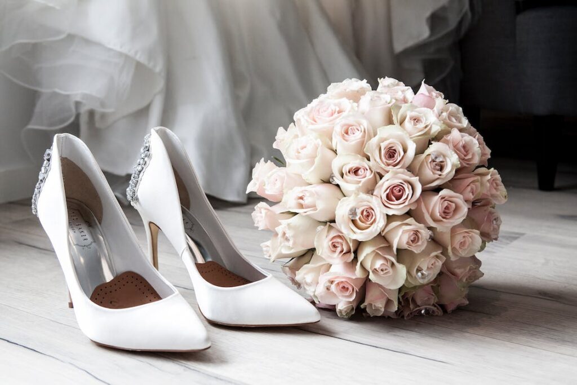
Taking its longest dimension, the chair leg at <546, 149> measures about 121mm.
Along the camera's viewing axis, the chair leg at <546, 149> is 1706mm out.
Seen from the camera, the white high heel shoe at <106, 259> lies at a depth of 1108mm.
